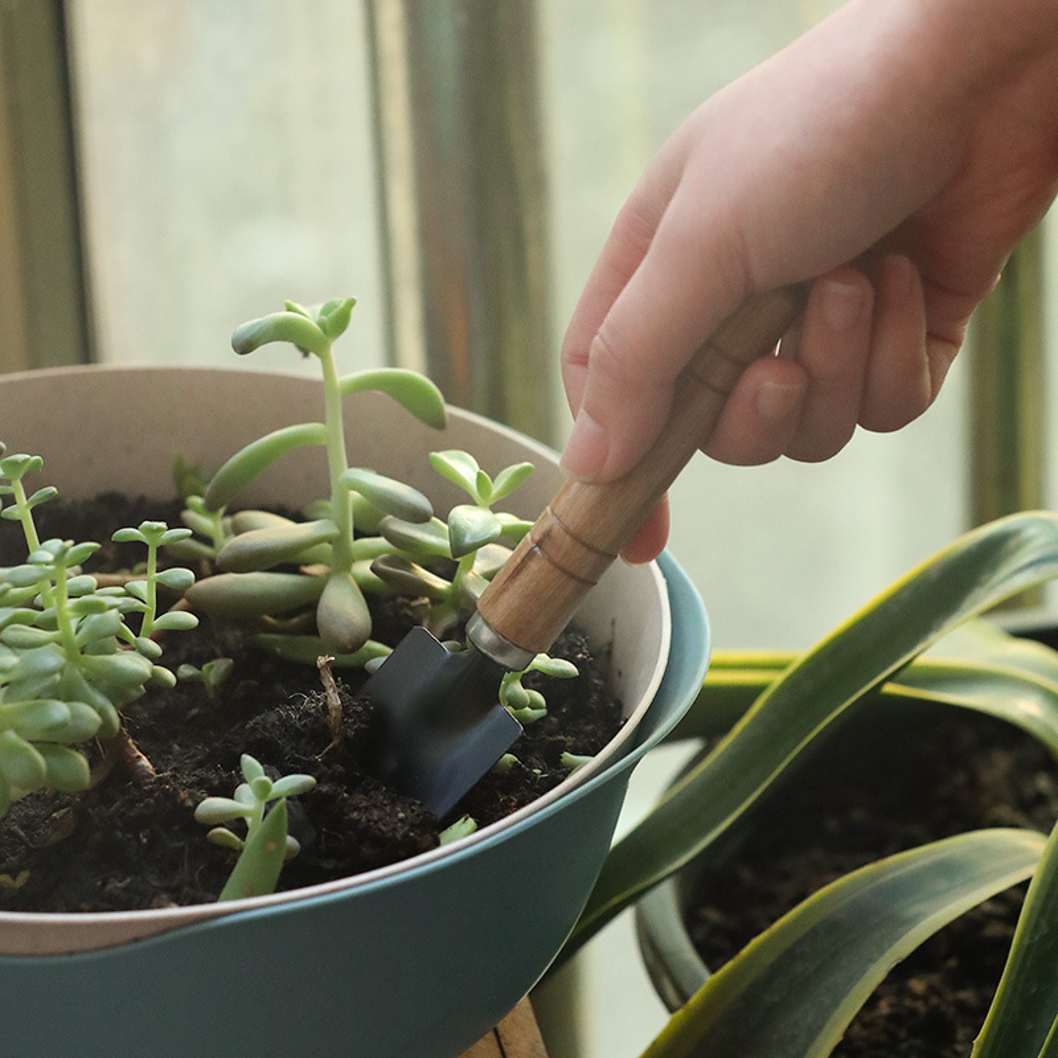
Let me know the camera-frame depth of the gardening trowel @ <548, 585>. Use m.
0.422
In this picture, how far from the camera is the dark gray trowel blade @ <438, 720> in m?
0.434
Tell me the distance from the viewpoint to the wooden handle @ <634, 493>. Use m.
0.425
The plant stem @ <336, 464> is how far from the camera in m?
0.473
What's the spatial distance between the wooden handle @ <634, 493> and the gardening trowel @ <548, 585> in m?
0.029
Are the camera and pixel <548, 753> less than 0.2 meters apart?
no
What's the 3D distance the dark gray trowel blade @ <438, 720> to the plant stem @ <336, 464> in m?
0.077
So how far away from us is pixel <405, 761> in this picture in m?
0.438
